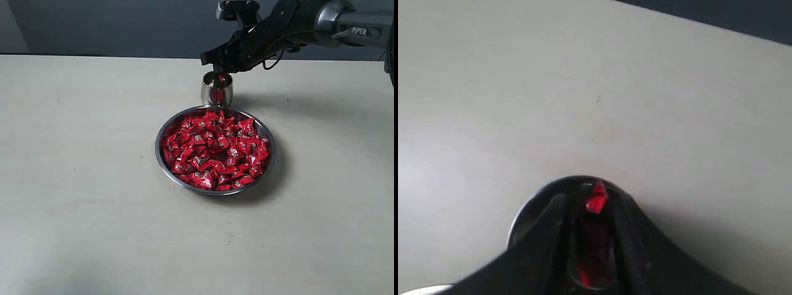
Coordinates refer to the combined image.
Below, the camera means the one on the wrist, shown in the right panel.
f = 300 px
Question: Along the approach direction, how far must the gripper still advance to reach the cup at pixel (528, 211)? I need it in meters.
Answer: The forward distance from the fingertips along the tool axis to the cup at pixel (528, 211) is 0.019 m.

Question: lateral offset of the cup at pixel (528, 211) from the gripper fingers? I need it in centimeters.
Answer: Measured sideways from the fingers, the position of the cup at pixel (528, 211) is 3.0 cm to the left.

